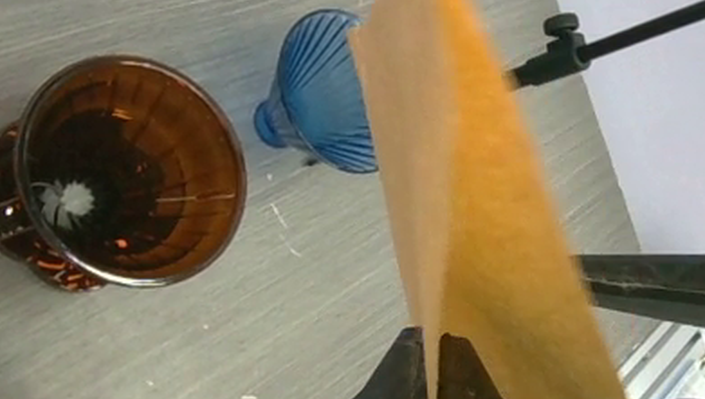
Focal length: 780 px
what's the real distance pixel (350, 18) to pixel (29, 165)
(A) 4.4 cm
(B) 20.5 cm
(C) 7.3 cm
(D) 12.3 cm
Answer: B
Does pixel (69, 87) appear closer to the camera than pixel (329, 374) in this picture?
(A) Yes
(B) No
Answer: A
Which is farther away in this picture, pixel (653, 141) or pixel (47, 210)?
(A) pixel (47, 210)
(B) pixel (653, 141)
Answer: B
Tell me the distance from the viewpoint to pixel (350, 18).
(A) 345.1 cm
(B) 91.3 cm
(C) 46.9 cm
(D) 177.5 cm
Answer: C
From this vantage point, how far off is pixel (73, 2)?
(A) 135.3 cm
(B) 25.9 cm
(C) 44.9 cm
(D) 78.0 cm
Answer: C
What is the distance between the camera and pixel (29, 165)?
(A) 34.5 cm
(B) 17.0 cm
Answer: A
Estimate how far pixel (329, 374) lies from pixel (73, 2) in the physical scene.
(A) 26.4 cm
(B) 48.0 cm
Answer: A
